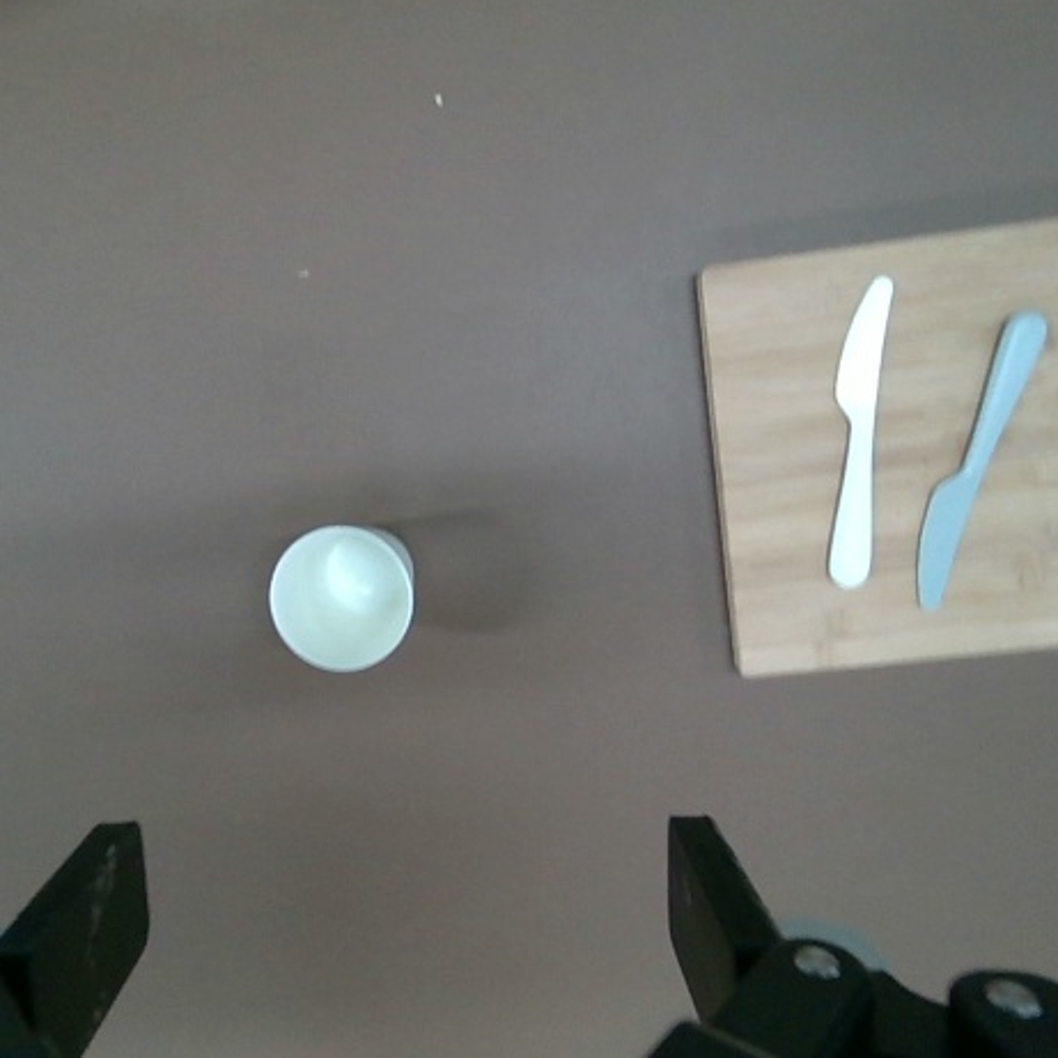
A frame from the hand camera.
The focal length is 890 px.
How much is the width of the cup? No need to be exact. about 3 inches
